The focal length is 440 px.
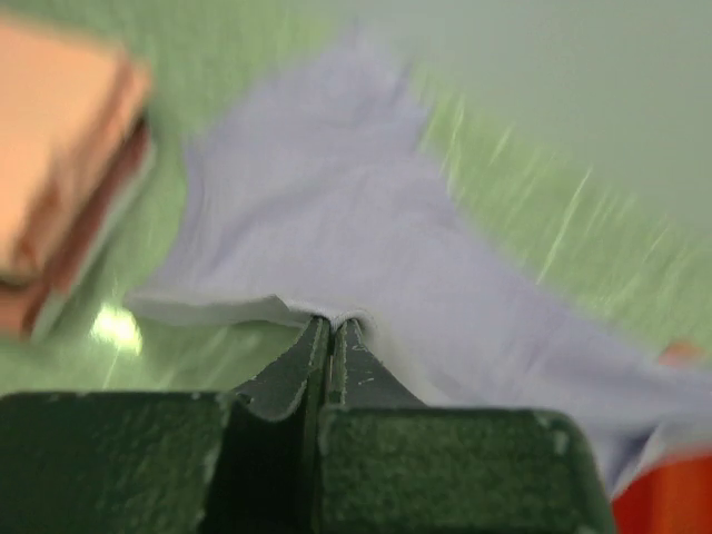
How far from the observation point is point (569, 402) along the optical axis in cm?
53.4

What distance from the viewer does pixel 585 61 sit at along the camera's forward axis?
1.753 feet

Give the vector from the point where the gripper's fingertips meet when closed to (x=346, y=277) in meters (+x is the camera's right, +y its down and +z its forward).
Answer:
(-0.003, -0.009, 0.350)

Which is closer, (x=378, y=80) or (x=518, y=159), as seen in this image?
(x=378, y=80)

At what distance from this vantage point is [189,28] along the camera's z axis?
0.541 metres

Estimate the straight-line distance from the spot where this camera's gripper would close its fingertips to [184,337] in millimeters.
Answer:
312

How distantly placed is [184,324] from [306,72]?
37.2 centimetres

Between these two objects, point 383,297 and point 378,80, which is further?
point 378,80

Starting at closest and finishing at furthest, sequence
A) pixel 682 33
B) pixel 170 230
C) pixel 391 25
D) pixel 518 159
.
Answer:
pixel 170 230
pixel 682 33
pixel 391 25
pixel 518 159

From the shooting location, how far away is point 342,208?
530 mm

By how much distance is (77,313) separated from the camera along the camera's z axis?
389 mm

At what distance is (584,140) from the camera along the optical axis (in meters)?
0.635

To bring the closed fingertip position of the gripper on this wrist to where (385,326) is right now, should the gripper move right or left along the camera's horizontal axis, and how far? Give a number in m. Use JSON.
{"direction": "right", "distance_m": 0.041}

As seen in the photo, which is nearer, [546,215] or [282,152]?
[282,152]

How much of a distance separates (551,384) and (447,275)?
0.187 m

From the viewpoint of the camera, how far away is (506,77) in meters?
0.585

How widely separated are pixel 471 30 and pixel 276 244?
36.5cm

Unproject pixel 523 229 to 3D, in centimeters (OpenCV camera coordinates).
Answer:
(24.5, -5.8, 63.1)

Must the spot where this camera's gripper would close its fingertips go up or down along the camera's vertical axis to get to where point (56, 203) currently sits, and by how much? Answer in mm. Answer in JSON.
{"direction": "up", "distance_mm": 66}

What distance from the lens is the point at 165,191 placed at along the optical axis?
45.7cm

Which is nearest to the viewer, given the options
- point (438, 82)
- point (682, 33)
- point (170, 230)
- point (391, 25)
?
point (170, 230)

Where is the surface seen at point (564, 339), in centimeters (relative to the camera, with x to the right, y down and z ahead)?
(27.9, 9.3, 57.4)

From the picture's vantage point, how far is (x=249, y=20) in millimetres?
580

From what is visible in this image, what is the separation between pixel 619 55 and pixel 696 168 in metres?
0.230

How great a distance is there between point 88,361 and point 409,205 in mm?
396

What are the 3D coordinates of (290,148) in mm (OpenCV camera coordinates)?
(-78, -149, 533)

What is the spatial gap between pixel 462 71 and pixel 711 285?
22.98 inches
